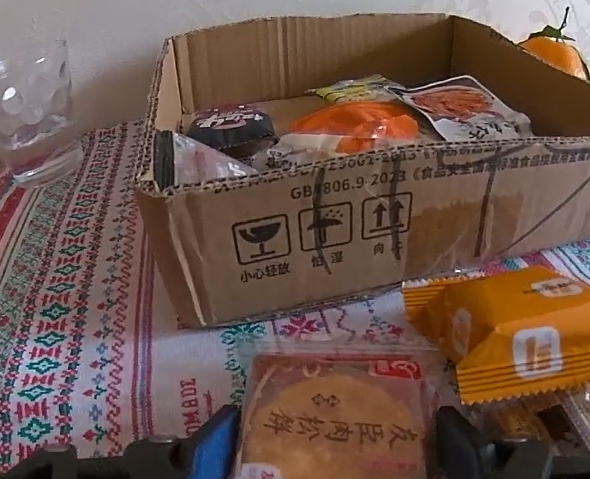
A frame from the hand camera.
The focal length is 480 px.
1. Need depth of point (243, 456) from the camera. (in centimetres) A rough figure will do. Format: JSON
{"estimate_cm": 12}
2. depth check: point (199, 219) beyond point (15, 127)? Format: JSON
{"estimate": false}
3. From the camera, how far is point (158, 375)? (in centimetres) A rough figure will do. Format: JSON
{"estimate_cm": 18}
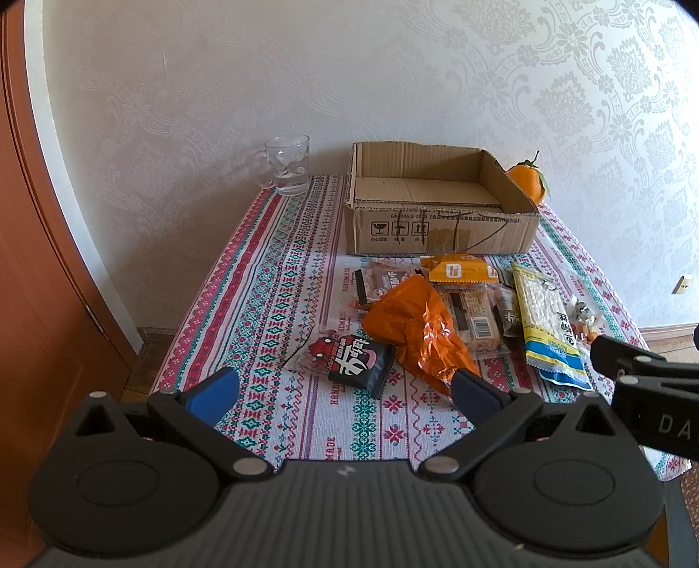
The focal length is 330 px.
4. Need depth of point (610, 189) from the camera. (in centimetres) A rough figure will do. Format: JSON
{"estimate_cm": 55}
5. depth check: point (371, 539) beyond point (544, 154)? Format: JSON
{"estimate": false}
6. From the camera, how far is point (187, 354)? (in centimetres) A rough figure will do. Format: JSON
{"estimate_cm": 30}
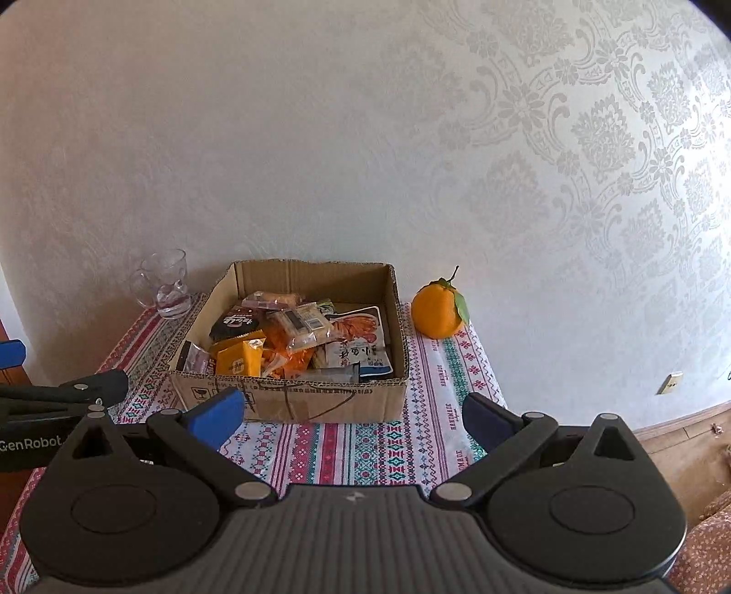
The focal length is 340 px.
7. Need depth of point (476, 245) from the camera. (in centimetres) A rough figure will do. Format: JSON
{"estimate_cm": 52}
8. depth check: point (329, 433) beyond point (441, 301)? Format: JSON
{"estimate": false}
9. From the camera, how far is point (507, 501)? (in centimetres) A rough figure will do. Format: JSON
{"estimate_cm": 5}
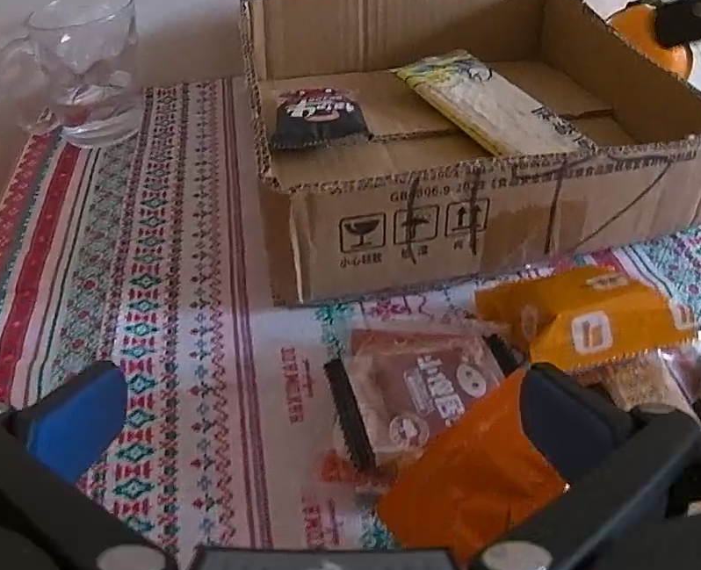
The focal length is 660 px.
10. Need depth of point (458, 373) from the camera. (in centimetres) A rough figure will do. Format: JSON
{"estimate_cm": 24}
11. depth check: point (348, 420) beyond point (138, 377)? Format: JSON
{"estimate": false}
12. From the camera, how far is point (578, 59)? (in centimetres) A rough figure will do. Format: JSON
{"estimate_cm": 45}
